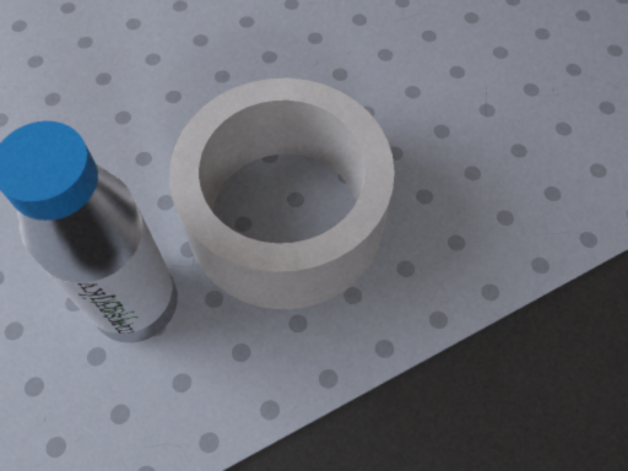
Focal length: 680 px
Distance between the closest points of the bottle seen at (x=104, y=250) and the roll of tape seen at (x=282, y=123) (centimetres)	1.5
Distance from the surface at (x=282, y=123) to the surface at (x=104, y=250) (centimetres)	13.3
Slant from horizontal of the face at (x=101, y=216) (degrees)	72
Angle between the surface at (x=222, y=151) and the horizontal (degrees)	90
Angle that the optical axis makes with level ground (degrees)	64
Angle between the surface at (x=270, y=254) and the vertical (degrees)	90
